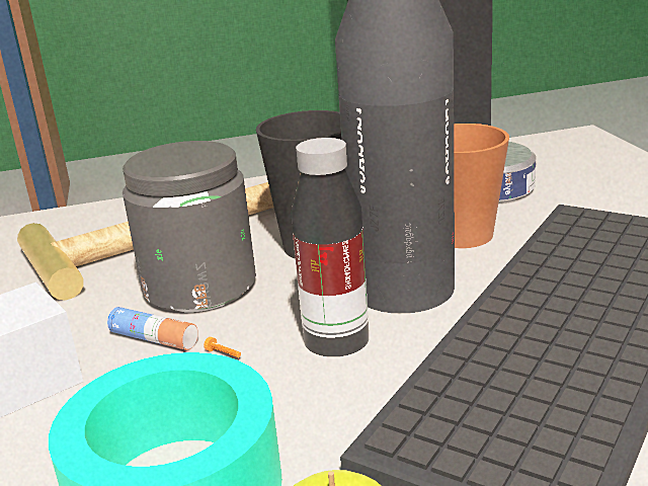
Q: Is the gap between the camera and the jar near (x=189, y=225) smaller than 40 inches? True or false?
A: True
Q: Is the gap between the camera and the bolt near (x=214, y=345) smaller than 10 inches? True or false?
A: False
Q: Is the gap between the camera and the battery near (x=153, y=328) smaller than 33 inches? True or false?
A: True
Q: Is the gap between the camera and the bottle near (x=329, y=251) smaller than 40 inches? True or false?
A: True
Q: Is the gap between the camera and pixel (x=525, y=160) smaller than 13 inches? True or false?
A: False
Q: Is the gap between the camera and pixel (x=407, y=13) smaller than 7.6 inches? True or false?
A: False
